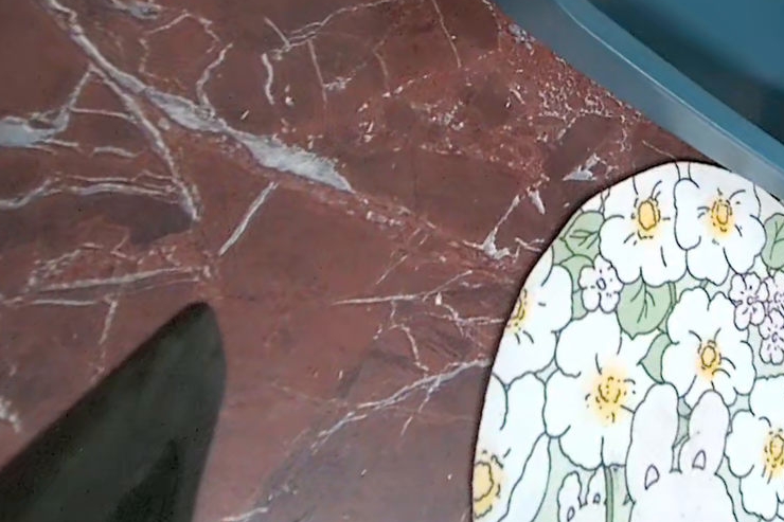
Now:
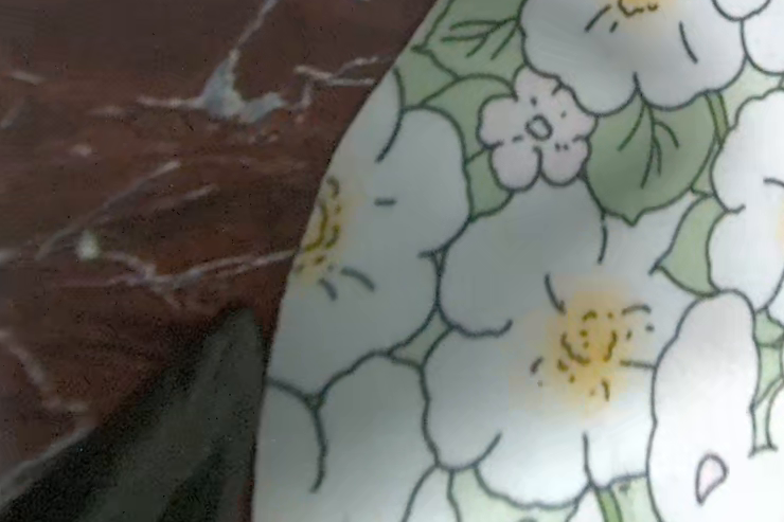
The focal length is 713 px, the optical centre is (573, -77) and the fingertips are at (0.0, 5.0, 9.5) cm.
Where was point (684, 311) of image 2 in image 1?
[648, 388]
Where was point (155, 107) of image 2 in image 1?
[467, 245]
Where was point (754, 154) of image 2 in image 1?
[686, 317]
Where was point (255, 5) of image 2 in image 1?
[505, 209]
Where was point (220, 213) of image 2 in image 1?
[482, 296]
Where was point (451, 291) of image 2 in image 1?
[560, 352]
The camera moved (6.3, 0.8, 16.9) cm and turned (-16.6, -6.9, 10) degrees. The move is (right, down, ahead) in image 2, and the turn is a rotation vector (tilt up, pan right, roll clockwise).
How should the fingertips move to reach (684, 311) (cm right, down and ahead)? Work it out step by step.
Same point in image 1: (648, 388)
Lens distortion: small, but non-square pixels can throw off triangulation
Depth by eye ≈ 12.3 cm
Right of the camera ≈ 1.9 cm
Down from the camera ≈ 6.3 cm
Offset = (right, down, depth) - fingertips = (1.9, 6.3, 12.3) - (0.0, 5.0, 9.5) = (1.9, 1.3, 2.8) cm
If I closed now, would that point be between the fingertips? no
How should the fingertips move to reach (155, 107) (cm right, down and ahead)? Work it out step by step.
Same point in image 1: (467, 245)
Lens distortion: small
With the camera's turn undone = (467, 245) rotated by (16.6, 6.9, -10) degrees = (594, 24)
Disparity in x = 594 - 155 = 439 px
Pixels from centre = 594 - 573 = 21 px
Depth = (focal length × move right - pixels from centre × move ahead) / disparity = (713 × 6.3 - 21 × 16.9) / 439 = (4491.9 - 354.9) / 439 = 4137 / 439 = 9.4 cm
Right of the camera ≈ -5.6 cm
Down from the camera ≈ 2.3 cm
Offset = (right, down, depth) - fingertips = (-5.6, 2.3, 9.4) - (0.0, 5.0, 9.5) = (-5.6, -2.7, -0.1) cm
If I closed now, would that point be between the fingertips? no
